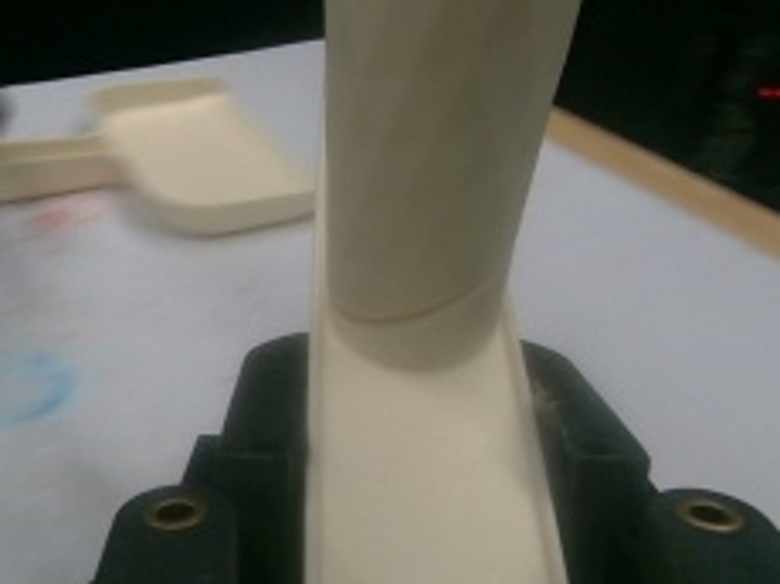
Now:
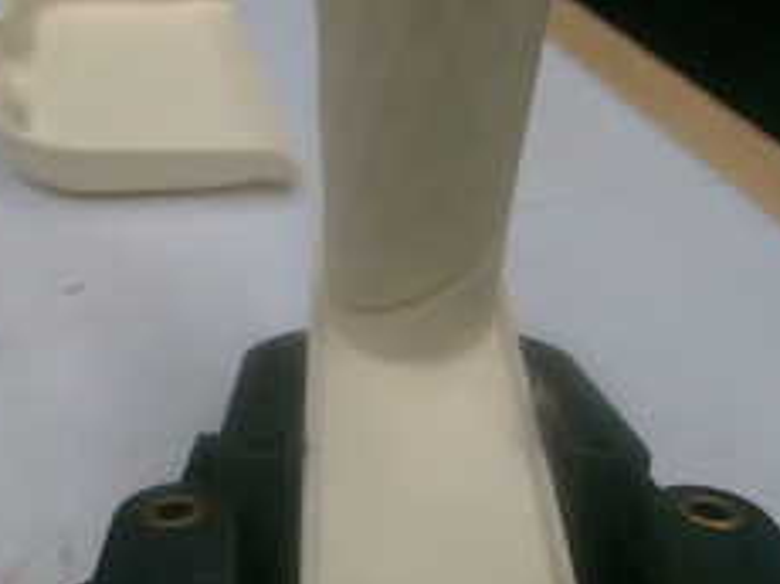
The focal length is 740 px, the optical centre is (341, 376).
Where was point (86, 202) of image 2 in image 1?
[219, 239]
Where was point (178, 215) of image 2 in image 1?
[280, 238]
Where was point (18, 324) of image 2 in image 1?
[229, 313]
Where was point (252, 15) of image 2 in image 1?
[244, 100]
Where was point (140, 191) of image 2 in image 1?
[250, 227]
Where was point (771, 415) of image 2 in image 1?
[665, 287]
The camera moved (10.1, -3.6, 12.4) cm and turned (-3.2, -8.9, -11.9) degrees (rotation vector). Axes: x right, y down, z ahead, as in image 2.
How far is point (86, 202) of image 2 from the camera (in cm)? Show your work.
Same point in image 1: (219, 239)
Lens distortion: small
With the camera's turn undone = (219, 239) rotated by (3.2, 8.9, 11.9) degrees = (369, 187)
Shift in x = 369 − 86 = 283 px
Pixels from centre = 369 − 341 = 28 px
Depth = (focal length × move right − pixels from centre × move ahead) / shift = (740 × 10.1 − 28 × 12.4) / 283 = (7474 − 347.2) / 283 = 7126.8 / 283 = 25.2 cm
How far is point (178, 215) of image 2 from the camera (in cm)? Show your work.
Same point in image 1: (280, 238)
Lens distortion: small
With the camera's turn undone = (280, 238) rotated by (3.2, 8.9, 11.9) degrees = (429, 197)
Shift in x = 429 − 178 = 251 px
Pixels from centre = 429 − 341 = 88 px
Depth = (focal length × move right − pixels from centre × move ahead) / shift = (740 × 10.1 − 88 × 12.4) / 251 = (7474 − 1091.2) / 251 = 6382.8 / 251 = 25.4 cm
